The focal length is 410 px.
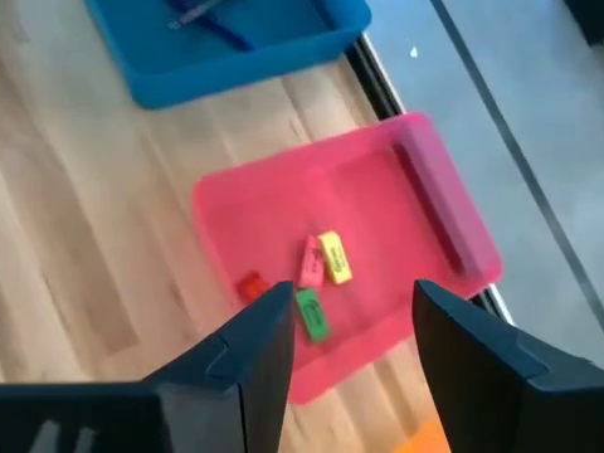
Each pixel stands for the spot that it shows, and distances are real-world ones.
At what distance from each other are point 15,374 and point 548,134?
2204 mm

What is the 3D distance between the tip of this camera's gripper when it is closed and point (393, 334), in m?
0.315

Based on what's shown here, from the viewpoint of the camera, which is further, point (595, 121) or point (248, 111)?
point (595, 121)

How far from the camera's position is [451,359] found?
8.1 centimetres

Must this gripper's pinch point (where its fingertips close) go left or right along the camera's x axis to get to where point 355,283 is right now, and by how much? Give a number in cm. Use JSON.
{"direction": "right", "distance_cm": 3.8}

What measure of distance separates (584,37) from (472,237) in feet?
8.501

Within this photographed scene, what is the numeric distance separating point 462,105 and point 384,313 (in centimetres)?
161.4

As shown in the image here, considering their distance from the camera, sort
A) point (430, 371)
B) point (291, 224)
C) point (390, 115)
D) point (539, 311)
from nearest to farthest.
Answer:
point (430, 371)
point (291, 224)
point (390, 115)
point (539, 311)

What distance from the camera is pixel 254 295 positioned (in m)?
0.368

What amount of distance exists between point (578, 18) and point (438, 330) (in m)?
2.964

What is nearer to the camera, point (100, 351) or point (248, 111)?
point (100, 351)

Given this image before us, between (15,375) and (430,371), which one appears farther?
(15,375)

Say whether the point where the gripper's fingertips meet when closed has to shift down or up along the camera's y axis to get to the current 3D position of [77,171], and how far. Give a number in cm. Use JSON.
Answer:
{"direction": "up", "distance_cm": 6.5}

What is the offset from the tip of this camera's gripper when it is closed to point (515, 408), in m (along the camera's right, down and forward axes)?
(0.017, 0.008, -0.049)

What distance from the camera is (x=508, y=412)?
0.061 meters

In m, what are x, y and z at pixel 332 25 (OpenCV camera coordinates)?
(0.037, -0.234, 0.474)

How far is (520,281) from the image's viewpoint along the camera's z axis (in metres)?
1.590

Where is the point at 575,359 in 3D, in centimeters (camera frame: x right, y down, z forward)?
(4.4, 2.2, 6.4)

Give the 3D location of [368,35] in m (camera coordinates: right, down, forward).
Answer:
(0.079, -0.226, 0.480)

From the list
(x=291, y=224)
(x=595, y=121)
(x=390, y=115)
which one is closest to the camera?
(x=291, y=224)

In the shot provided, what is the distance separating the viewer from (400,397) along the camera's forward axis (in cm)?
39.3

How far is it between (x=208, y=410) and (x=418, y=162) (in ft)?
1.407

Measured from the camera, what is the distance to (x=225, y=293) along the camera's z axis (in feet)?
1.193

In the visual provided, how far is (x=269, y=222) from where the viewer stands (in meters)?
0.394

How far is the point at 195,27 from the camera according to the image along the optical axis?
42.1 centimetres

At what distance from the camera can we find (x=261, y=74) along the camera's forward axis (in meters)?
0.416

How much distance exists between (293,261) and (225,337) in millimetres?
320
